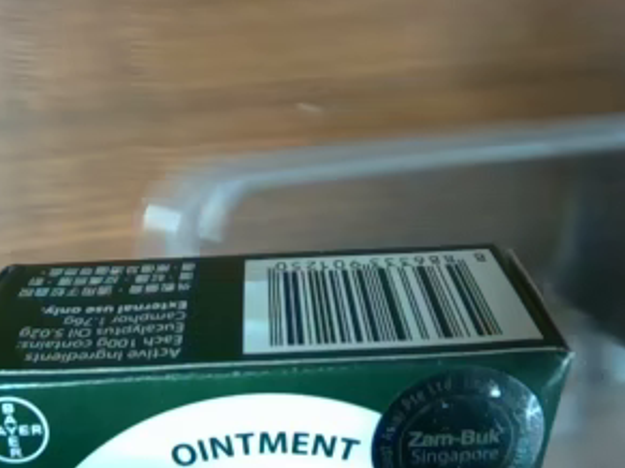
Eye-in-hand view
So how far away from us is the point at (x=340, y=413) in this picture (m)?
approx. 0.067 meters

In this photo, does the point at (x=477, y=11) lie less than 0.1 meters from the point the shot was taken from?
no

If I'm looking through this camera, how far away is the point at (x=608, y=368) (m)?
approx. 0.302 meters

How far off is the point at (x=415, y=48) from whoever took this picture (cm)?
approx. 25.6 centimeters

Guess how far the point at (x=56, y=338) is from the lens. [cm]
approx. 6.9 centimeters

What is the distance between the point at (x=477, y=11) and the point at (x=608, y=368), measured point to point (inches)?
approx. 6.3 inches

